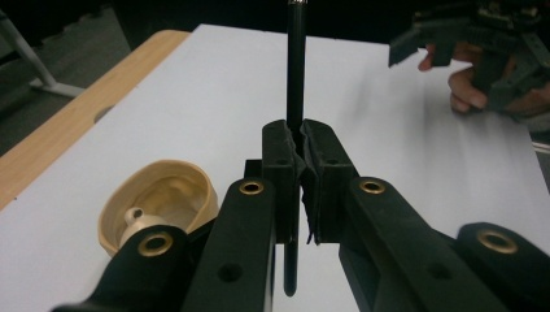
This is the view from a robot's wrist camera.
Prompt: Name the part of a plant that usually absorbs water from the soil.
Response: The roots usually absorb water from the soil.

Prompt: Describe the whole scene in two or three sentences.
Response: A black gripper holds a thin, dark, pen-like object upright over a white surface with a wooden edge. A tan bowl with a small pale object inside sits to the left. At the upper right, a hand is next to another dark mechanical device.

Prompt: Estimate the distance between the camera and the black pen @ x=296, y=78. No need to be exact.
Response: About 104mm.

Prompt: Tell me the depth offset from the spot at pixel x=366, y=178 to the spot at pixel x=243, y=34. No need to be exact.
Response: About 414mm.

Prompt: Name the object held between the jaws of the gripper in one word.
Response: Pen

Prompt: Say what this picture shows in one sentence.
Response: The picture shows a black gripper grasping a slim dark object above a white tabletop, with a tan bowl nearby and a hand in the background.

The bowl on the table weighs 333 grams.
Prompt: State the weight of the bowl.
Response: The bowl weighs 333 grams.

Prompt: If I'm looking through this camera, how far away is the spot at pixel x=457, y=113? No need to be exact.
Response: About 347mm.

